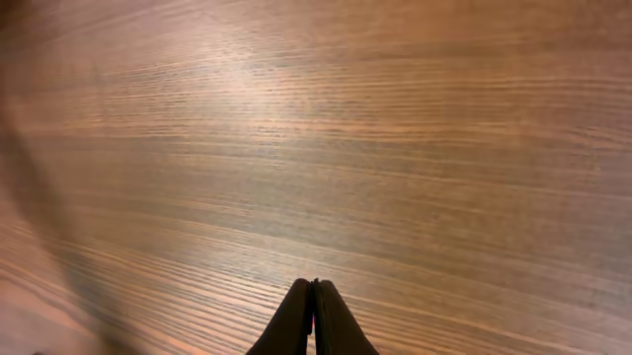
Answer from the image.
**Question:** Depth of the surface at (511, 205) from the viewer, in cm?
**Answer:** 18.9 centimeters

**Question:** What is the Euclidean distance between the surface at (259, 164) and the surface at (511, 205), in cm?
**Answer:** 17.7 centimeters

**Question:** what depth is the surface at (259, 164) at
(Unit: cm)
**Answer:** 25.8 centimeters

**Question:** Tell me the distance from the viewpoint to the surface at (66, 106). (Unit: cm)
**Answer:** 35.2 centimeters

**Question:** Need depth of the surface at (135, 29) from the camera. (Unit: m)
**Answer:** 0.289 meters

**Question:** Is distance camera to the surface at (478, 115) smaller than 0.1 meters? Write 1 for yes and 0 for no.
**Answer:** 0

